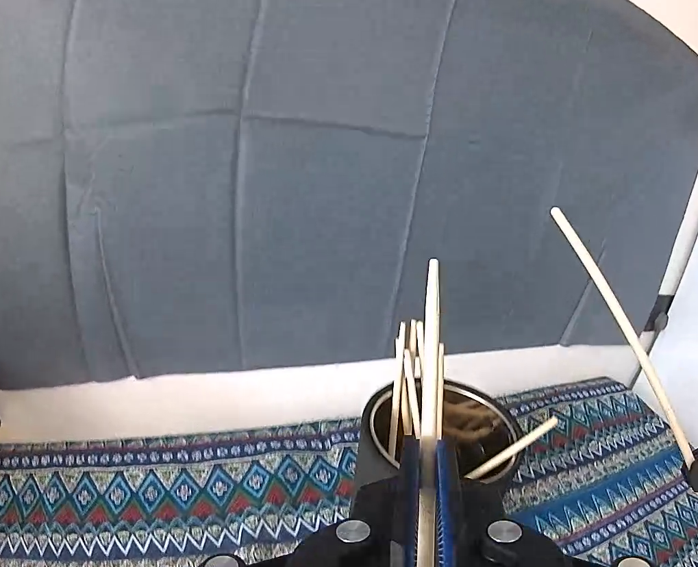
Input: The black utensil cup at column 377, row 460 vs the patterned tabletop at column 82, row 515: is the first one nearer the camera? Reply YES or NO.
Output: YES.
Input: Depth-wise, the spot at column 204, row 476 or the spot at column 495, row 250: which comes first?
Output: The spot at column 204, row 476.
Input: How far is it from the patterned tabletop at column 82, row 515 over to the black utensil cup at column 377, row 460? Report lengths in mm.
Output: 308 millimeters.
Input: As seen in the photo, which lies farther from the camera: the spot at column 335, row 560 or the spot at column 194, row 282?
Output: The spot at column 194, row 282.
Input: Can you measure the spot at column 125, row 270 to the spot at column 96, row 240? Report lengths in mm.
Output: 50 millimeters.
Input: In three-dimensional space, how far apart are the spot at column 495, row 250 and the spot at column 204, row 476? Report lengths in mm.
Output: 456 millimeters.
